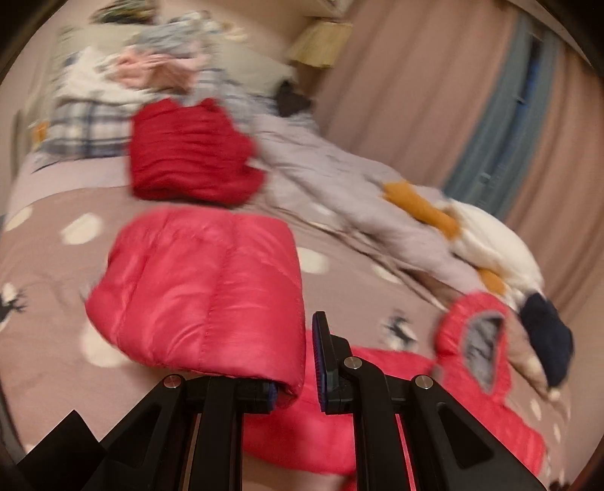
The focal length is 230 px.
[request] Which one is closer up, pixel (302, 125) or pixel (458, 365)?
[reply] pixel (458, 365)
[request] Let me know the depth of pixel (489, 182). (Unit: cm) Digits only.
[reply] 88.8
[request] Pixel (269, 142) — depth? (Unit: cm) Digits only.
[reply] 69.2
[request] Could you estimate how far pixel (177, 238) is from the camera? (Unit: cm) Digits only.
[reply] 10.2
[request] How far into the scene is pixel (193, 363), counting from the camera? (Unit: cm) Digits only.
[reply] 7.0
